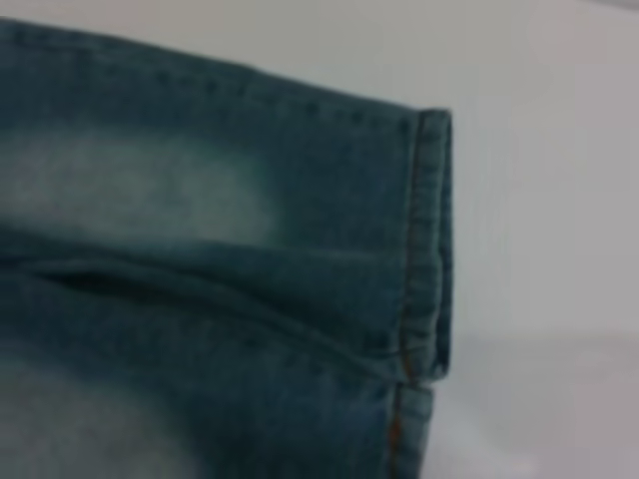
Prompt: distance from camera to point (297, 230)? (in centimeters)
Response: 32.4 centimeters.

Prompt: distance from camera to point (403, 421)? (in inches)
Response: 10.4 inches.

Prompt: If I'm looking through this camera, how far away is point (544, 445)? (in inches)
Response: 10.9 inches.

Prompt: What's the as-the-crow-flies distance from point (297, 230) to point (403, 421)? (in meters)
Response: 0.115 meters.

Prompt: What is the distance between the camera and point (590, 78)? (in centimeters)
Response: 39.4 centimeters.

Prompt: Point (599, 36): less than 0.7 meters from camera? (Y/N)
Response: Y.

